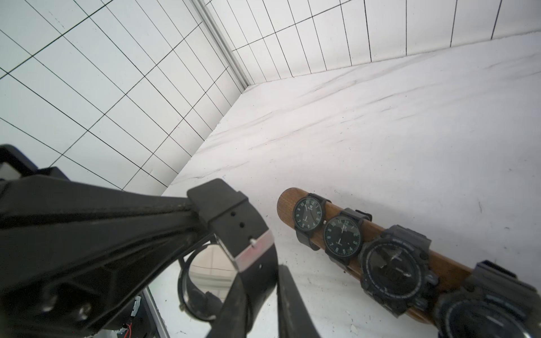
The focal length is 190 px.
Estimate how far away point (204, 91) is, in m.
0.766
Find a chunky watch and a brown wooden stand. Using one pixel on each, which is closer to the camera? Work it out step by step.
Chunky watch: at (308, 210), depth ≈ 23.6 cm
Brown wooden stand: at (451, 272), depth ≈ 14.4 cm
Comparison: 14.4 < 23.6
Closer: brown wooden stand
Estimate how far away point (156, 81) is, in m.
0.650
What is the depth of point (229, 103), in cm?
85.4
